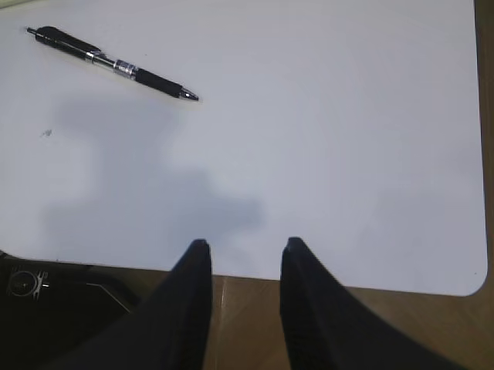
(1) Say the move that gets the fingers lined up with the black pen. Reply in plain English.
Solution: Adjust 154 millimetres left and 46 millimetres up.
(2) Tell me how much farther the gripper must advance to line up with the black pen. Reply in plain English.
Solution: 229 millimetres along the approach axis.
